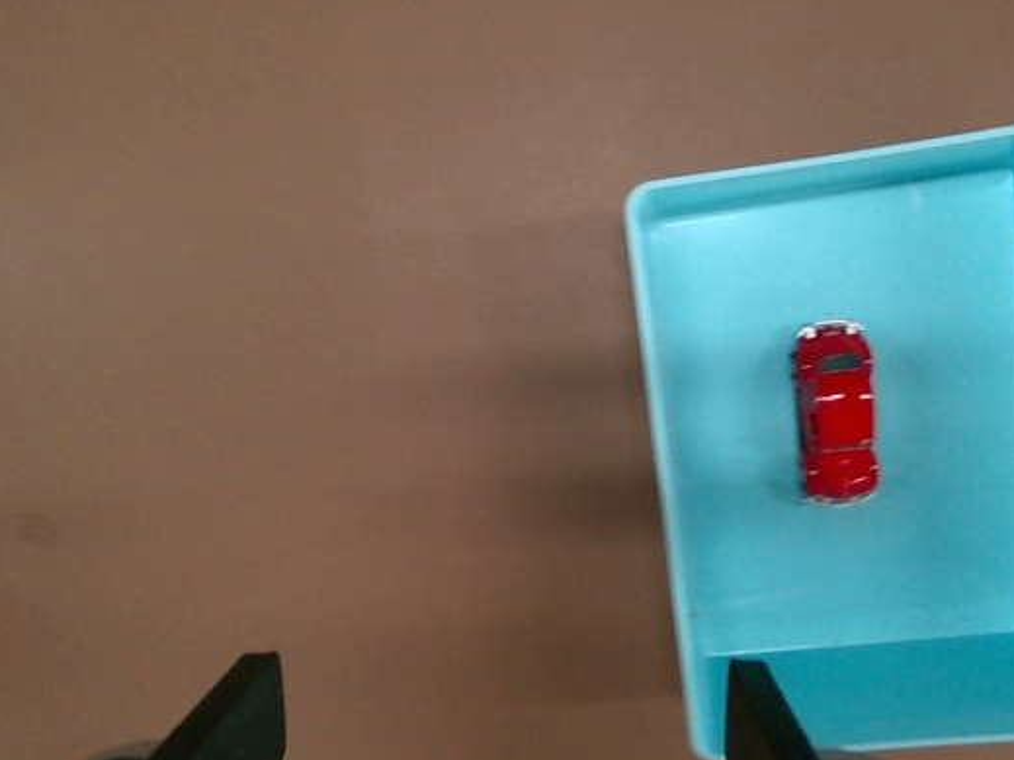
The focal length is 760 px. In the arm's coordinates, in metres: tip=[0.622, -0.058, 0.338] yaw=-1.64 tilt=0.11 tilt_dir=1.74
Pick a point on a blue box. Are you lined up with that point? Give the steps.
Blue box: at (968, 606)
Going straight down, the gripper lands at: (596, 420)
Gap right in the picture ≈ 0.244 m
Gap up in the picture ≈ -0.124 m
Picture right, in the arm's axes = (cos(yaw), sin(yaw)) = (cos(-1.64), sin(-1.64)) = (-0.069, -0.998)
Picture up, in the arm's axes = (-sin(yaw), cos(yaw)) = (0.998, -0.069)
Move = gap right · picture right + gap up · picture up = 0.244 · (-0.069, -0.998) + (-0.124) · (0.998, -0.069) = (-0.141, -0.235) m
New position = tip + move = (0.622, -0.058) + (-0.141, -0.235) = (0.481, -0.293) m
Length of the move = √((-0.141)² + (-0.235)²) = 0.274 m
Lined up (within 0.02 m)? 0.274 ≥ 0.02, so no
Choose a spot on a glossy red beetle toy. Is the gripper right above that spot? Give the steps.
Glossy red beetle toy: at (833, 350)
Going straight down, the gripper lands at: (596, 420)
Gap right in the picture ≈ 0.143 m
Gap up in the picture ≈ 0.047 m
Picture right, in the arm's axes = (cos(yaw), sin(yaw)) = (cos(-1.64), sin(-1.64)) = (-0.069, -0.998)
Picture up, in the arm's axes = (-sin(yaw), cos(yaw)) = (0.998, -0.069)
Move = gap right · picture right + gap up · picture up = 0.143 · (-0.069, -0.998) + 0.047 · (0.998, -0.069) = (0.037, -0.146) m
New position = tip + move = (0.622, -0.058) + (0.037, -0.146) = (0.659, -0.204) m
Length of the move = √(0.037² + (-0.146)²) = 0.151 m
Lined up (within 0.02 m)? 0.151 ≥ 0.02, so no
